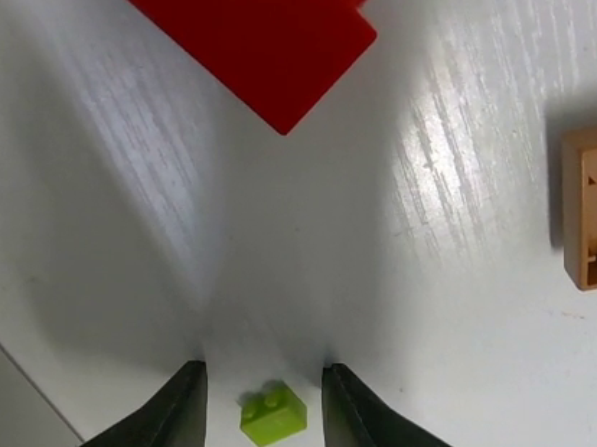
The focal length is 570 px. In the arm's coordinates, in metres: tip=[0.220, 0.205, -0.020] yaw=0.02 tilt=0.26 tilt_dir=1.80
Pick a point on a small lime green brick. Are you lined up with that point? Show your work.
Small lime green brick: at (274, 413)
Spot straight below the gripper: (263, 370)
Error right in the image ≈ 0.003 m
Error up in the image ≈ -0.009 m
Image right, in the arm's axes = (cos(yaw), sin(yaw)) = (cos(0.02), sin(0.02)) = (1.000, 0.020)
Image up, in the arm's axes = (-sin(yaw), cos(yaw)) = (-0.020, 1.000)
Move = error right * image right + error up * image up = 0.003 * (1.000, 0.020) + (-0.009) * (-0.020, 1.000) = (0.003, -0.009) m
New position = tip + move = (0.220, 0.205) + (0.003, -0.009) = (0.223, 0.196) m
Length of the move = sqrt(0.003^2 + (-0.009)^2) = 0.009 m
Lined up (within 0.02 m)? 0.009 < 0.02, so yes
